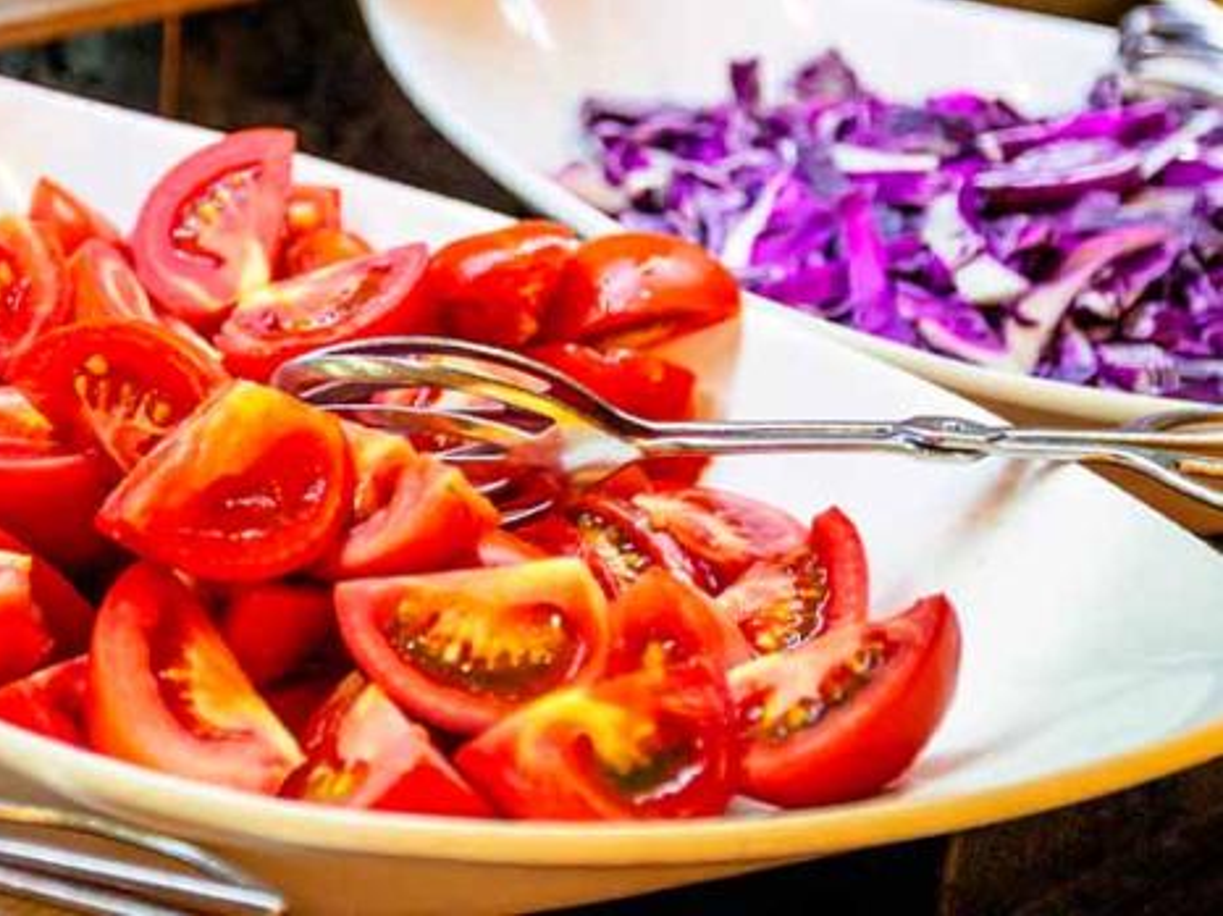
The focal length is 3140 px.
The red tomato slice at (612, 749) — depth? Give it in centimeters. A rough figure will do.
I'd estimate 62 centimeters.
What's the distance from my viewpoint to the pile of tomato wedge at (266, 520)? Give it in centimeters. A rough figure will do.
Maybe 66 centimeters.
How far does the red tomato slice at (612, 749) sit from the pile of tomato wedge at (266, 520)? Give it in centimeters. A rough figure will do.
Best guess: 9 centimeters.
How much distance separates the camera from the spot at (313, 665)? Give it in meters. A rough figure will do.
0.68 meters or so.
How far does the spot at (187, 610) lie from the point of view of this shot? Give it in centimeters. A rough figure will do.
About 65 centimeters from the camera.
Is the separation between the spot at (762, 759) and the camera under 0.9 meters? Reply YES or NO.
YES
